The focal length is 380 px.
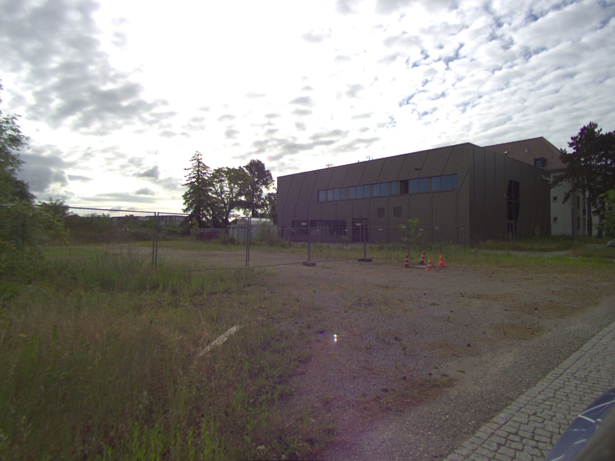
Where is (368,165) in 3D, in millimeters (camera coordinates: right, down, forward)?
(7462, -7679, 47554)

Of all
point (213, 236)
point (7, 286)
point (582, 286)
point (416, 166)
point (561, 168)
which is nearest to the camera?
point (7, 286)

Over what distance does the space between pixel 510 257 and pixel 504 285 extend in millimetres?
11361

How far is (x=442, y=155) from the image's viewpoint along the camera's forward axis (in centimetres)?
4077

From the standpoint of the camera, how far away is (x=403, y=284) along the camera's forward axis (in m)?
10.9

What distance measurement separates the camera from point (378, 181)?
46668 mm

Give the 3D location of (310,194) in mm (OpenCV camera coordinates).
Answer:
(380, -5039, 54815)

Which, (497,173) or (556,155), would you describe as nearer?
(497,173)

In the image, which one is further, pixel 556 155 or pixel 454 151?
pixel 556 155

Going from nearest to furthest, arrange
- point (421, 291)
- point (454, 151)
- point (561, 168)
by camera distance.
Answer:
point (421, 291), point (454, 151), point (561, 168)

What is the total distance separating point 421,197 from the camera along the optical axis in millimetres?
42514

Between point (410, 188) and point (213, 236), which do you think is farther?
point (213, 236)

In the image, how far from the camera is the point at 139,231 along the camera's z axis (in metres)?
69.1

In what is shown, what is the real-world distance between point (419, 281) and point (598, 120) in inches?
2593

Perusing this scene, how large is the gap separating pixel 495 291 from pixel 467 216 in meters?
31.3

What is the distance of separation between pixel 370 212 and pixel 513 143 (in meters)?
48.5

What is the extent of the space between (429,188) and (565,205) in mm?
39271

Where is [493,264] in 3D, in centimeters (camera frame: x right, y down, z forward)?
(824, 143, 1759)

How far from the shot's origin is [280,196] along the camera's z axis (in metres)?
59.5

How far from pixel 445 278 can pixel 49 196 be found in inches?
2890

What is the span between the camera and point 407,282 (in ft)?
37.0

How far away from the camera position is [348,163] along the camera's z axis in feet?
163

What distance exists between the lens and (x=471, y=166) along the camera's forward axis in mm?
38741
